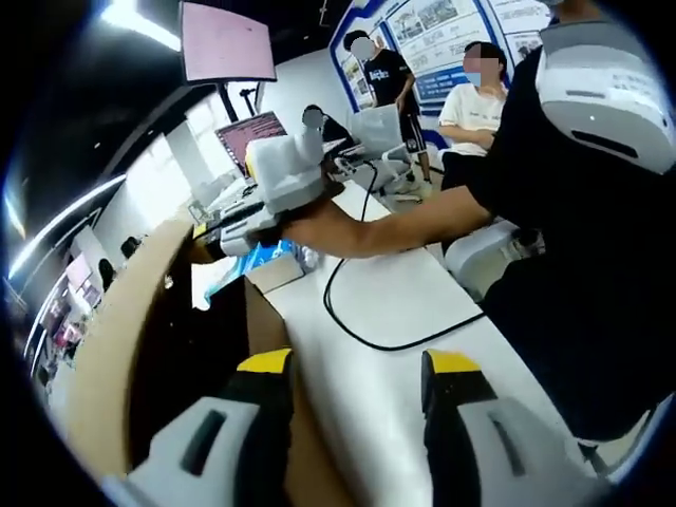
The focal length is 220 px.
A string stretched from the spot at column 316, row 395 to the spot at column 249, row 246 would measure 169 mm.
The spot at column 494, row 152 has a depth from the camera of 291 mm.
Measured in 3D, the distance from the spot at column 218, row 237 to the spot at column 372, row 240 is 180 mm.
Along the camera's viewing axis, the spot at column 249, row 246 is 211 mm out.
